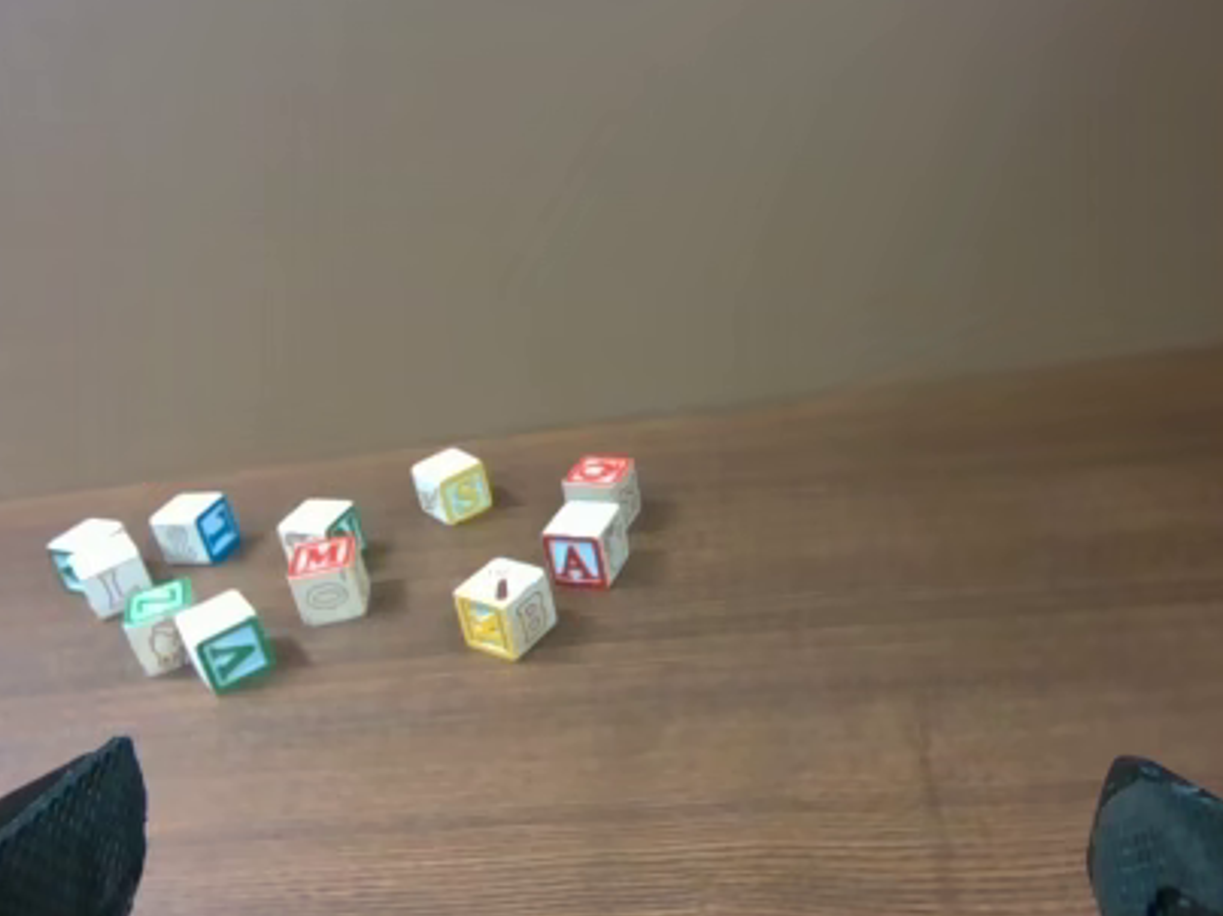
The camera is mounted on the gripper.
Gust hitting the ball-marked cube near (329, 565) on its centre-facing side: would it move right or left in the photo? Left.
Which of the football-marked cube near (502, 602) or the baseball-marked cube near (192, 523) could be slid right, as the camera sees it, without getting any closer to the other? The football-marked cube.
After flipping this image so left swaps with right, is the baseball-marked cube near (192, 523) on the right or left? Right.
